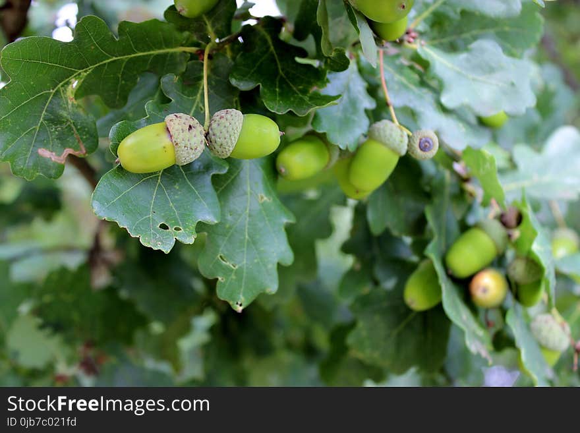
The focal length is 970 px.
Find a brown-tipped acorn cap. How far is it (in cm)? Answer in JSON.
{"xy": [186, 137], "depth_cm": 30.1}
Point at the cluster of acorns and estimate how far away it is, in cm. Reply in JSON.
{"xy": [196, 139], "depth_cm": 30.2}
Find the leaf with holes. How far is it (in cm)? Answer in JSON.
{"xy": [246, 234], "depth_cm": 34.2}
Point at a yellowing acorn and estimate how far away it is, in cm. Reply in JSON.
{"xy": [163, 145], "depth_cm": 29.9}
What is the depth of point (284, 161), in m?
0.340
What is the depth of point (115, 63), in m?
0.342
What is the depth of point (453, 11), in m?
0.391
